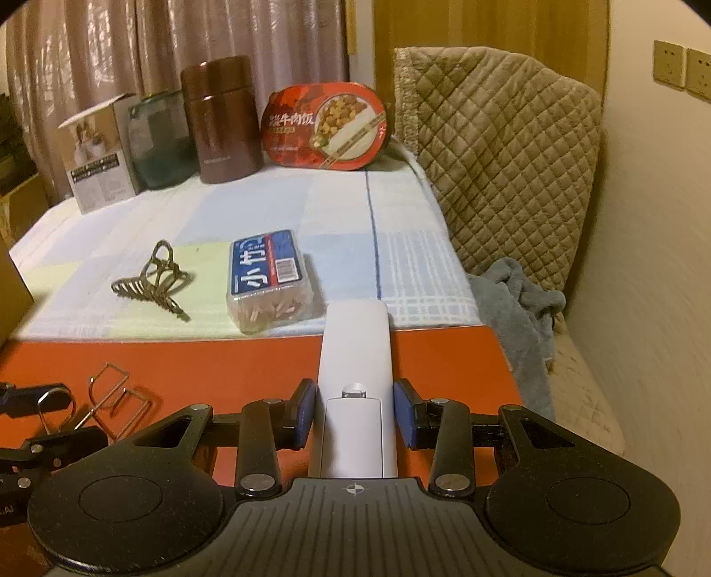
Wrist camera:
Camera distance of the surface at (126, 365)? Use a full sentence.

The picture puts the surface at (126, 365) at a depth of 201 mm.

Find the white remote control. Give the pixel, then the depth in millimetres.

(355, 355), 160 mm

